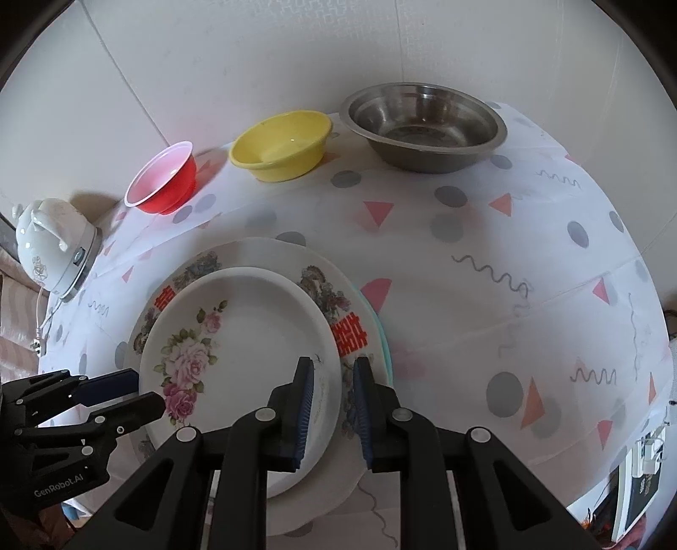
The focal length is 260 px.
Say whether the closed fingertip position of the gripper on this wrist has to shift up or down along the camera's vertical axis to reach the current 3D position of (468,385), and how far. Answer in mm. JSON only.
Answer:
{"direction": "down", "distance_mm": 22}

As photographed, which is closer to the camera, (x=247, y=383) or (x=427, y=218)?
(x=247, y=383)

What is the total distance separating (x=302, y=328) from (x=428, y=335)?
8.1 centimetres

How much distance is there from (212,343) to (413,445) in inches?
6.43

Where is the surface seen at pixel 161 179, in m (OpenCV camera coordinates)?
(-0.245, -0.160, 0.282)

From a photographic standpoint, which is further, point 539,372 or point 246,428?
point 539,372

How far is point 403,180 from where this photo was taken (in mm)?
218

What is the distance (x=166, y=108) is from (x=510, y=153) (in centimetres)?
44.6

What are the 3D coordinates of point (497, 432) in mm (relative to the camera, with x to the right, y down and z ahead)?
(104, 89, 123)

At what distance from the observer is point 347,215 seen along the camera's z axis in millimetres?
213

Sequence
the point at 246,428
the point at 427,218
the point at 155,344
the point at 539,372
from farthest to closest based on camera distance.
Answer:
the point at 427,218 → the point at 155,344 → the point at 539,372 → the point at 246,428

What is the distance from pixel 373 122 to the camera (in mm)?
238

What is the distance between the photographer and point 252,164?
0.216m

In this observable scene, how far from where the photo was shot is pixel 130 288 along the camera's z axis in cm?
24.4

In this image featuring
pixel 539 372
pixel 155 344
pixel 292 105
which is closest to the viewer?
pixel 539 372

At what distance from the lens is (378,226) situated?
203mm

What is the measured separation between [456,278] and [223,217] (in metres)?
0.228

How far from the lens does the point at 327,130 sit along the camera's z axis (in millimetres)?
212

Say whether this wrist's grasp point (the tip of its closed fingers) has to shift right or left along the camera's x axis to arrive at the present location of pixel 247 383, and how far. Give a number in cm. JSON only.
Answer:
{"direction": "left", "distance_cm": 6.1}

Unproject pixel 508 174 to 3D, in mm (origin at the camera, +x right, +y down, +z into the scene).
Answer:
(177, -120, 200)

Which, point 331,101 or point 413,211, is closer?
point 413,211

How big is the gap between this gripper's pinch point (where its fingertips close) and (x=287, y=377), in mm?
46

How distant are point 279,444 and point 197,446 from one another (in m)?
0.026

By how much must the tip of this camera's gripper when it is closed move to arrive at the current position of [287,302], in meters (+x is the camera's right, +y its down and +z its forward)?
(-0.031, -0.030, 0.033)

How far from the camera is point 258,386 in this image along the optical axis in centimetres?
16.1

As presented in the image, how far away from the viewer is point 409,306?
0.171m

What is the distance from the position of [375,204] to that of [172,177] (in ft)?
0.714
